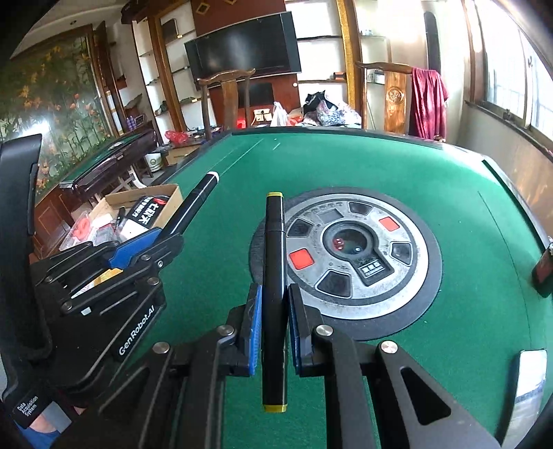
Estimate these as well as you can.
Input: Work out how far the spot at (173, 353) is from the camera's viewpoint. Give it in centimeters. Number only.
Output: 6.6
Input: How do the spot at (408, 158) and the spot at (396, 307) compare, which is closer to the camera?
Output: spot at (396, 307)
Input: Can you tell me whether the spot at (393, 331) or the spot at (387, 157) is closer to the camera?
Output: spot at (393, 331)
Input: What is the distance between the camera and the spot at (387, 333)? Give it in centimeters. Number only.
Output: 15.2
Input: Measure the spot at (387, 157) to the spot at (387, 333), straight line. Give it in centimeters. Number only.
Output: 37.2
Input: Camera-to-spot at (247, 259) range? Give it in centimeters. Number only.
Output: 24.2
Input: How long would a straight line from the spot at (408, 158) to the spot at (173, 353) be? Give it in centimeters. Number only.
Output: 50.8
